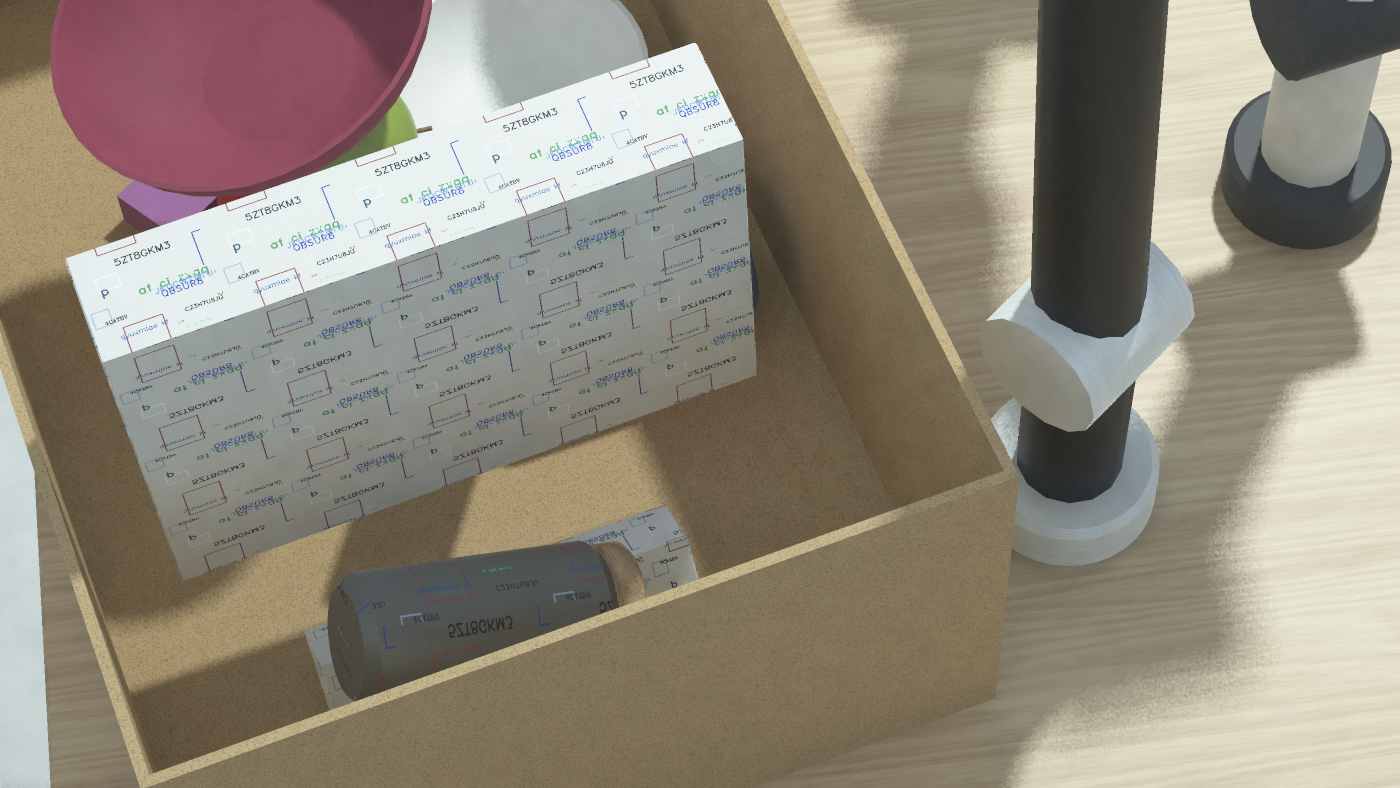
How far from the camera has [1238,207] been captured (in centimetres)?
183.8

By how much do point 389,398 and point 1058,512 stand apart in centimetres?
35.7

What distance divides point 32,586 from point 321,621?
0.924 metres

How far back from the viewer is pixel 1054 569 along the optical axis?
5.726ft

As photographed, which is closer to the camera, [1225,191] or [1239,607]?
[1239,607]

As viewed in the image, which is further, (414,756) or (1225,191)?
(1225,191)

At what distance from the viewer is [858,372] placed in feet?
5.697

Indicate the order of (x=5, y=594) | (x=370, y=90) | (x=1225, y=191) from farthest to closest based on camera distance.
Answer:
1. (x=5, y=594)
2. (x=1225, y=191)
3. (x=370, y=90)

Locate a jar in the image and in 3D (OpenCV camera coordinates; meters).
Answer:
(468, 608), at (-0.106, 0.098, 1.594)

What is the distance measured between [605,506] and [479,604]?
182 mm

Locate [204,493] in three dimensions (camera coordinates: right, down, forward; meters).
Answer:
(-0.224, 0.045, 1.573)

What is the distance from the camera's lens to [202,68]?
1.728 metres

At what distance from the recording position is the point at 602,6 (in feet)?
6.194

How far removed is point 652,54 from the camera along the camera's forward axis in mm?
1912

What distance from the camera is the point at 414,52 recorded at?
5.355ft

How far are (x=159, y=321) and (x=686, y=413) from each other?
0.395 meters

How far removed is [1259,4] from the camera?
173.1 cm

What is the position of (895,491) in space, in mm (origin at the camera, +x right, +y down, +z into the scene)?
(98, 49, 1746)
